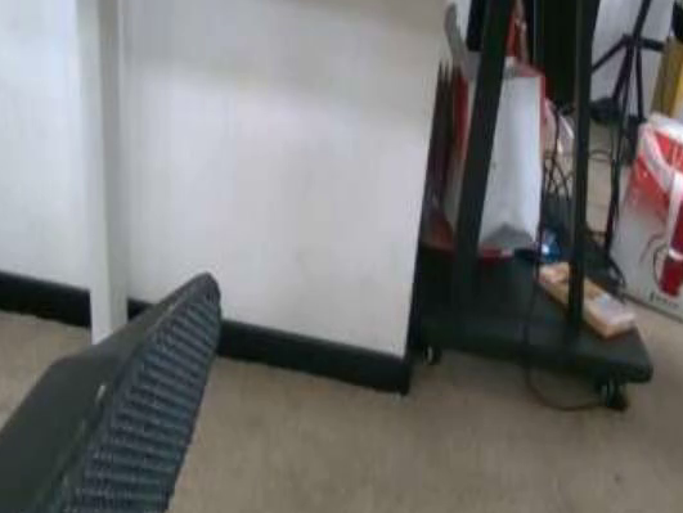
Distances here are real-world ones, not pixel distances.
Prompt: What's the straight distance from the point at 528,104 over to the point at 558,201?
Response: roughly 472 mm

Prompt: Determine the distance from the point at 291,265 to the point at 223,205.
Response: Roughly 121 mm in a straight line.

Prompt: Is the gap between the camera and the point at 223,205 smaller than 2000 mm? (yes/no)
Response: yes

